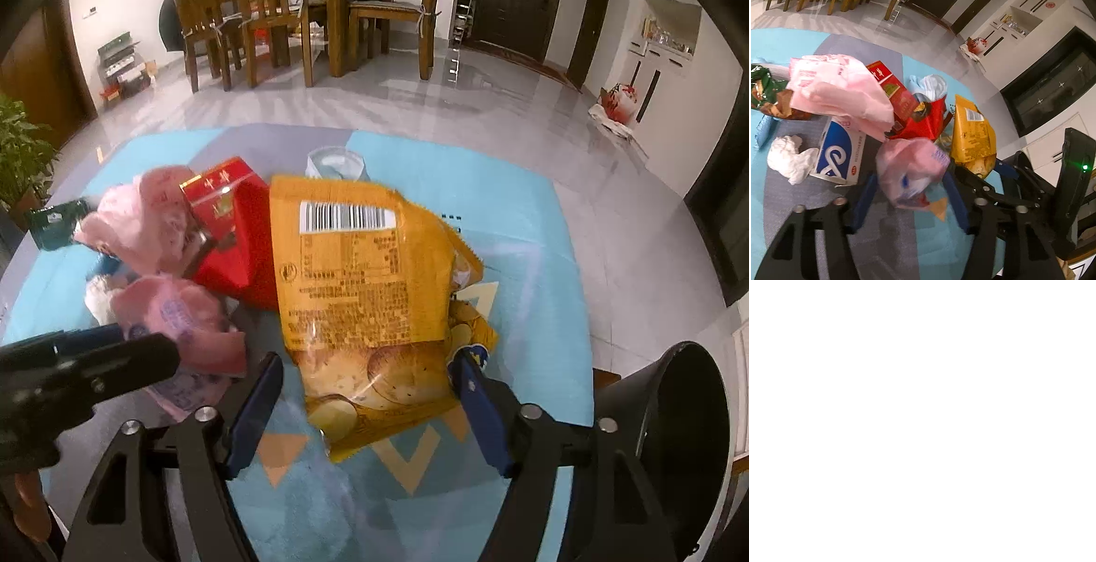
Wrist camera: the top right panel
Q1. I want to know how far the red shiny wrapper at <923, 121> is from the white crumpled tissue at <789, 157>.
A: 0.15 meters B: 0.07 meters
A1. A

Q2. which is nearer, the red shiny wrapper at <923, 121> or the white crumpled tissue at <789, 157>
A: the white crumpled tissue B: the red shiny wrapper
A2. A

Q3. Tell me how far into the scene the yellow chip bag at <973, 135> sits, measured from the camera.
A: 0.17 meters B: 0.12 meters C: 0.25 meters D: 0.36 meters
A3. A

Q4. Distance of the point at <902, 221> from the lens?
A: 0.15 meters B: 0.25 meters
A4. A

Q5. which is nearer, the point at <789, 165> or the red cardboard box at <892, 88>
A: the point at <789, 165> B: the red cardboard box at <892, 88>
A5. A

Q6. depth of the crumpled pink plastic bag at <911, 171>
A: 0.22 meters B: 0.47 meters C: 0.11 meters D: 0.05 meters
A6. C

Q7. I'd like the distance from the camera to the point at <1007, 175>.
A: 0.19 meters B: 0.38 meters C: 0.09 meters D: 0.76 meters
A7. A

